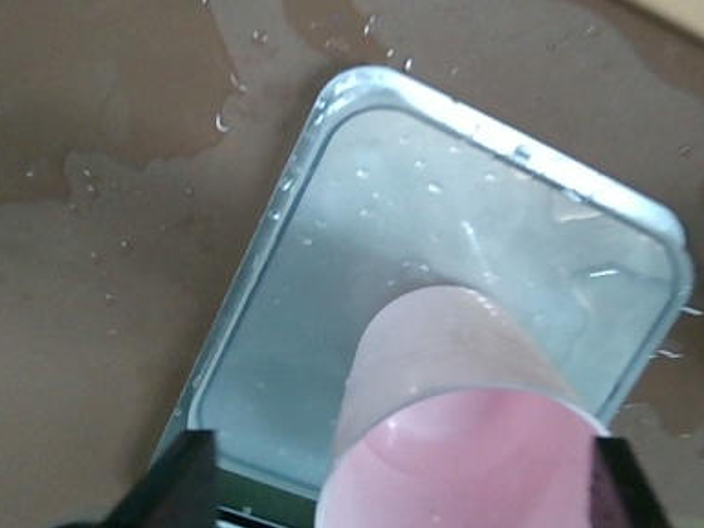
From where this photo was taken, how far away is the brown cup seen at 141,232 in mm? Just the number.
Not in the image
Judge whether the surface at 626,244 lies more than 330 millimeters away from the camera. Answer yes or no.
No
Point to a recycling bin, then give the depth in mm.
No recycling bin visible
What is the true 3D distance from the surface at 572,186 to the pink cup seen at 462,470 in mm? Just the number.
101
